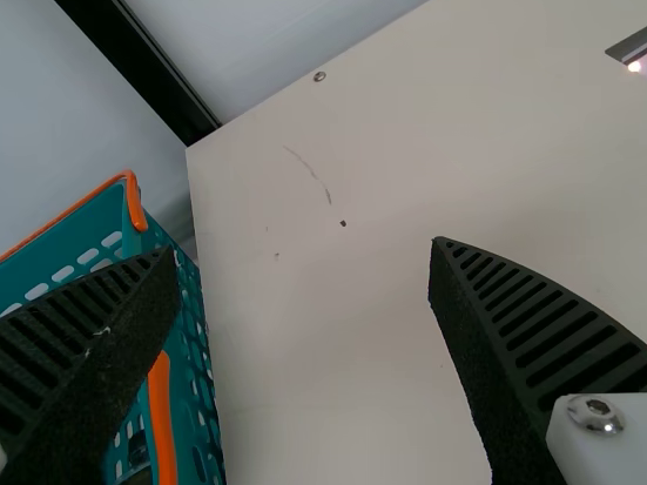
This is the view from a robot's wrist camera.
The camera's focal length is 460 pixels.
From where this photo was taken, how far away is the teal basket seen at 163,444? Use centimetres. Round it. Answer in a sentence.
Seen from the camera, the teal basket seen at 163,444 lies at a depth of 22 centimetres.

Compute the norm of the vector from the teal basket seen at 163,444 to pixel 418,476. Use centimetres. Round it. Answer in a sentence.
The actual distance between the teal basket seen at 163,444 and pixel 418,476 is close to 13 centimetres.

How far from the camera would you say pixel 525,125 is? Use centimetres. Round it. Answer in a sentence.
The range from the camera to pixel 525,125 is 33 centimetres.

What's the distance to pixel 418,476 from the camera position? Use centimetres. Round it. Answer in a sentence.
Pixel 418,476 is at a depth of 23 centimetres.

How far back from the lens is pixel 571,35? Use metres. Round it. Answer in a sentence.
The camera sees pixel 571,35 at a depth of 0.36 metres.

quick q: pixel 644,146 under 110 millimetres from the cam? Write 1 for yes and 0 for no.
0

